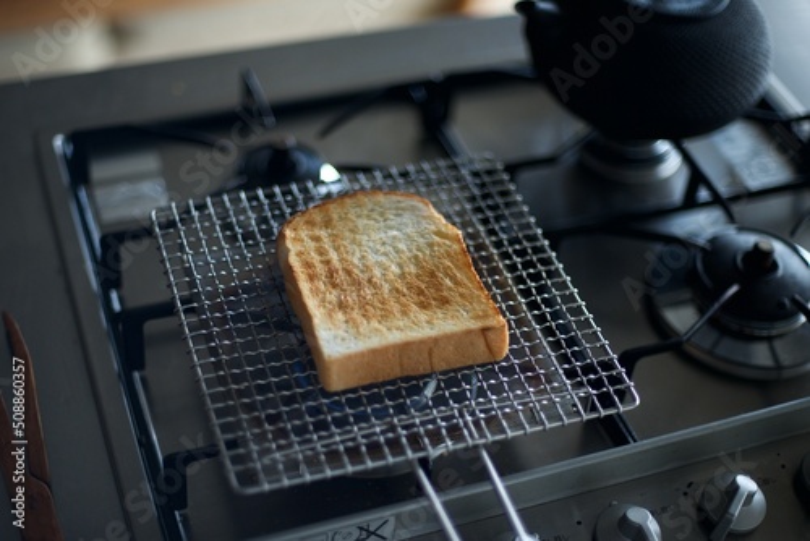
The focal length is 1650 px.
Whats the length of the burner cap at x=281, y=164 0.057 m
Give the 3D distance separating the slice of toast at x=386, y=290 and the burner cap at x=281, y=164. 0.185 m
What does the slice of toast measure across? 0.123 m
